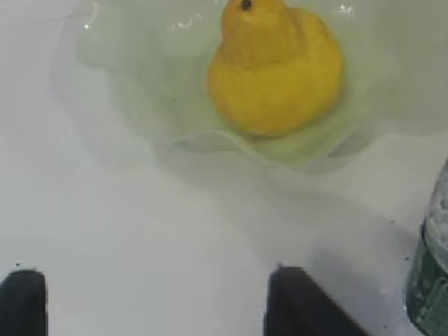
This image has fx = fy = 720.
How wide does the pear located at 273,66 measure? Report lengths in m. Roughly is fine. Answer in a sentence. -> The pear located at 273,66 measures 0.07 metres across.
